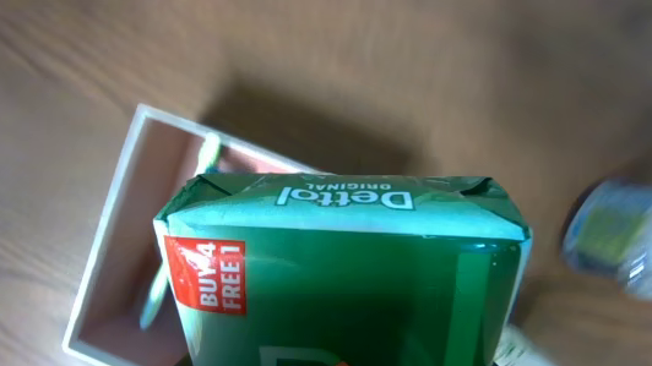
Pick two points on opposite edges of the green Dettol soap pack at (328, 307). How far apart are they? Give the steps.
True size: about 4.9 cm
Opposite edges: (178, 307), (510, 307)
Size in pixels = 510 - 178 = 332 px
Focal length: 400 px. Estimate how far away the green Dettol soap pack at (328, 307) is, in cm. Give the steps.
Distance from the camera = focal length * true size / size in pixels = 400 * 4.9 / 332 = 5.9 cm
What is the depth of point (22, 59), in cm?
36.3
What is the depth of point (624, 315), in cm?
36.4
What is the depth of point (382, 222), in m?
0.054
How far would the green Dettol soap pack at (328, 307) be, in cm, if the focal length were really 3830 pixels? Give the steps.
Distance from the camera = focal length * true size / size in pixels = 3830 * 4.9 / 332 = 56.5 cm
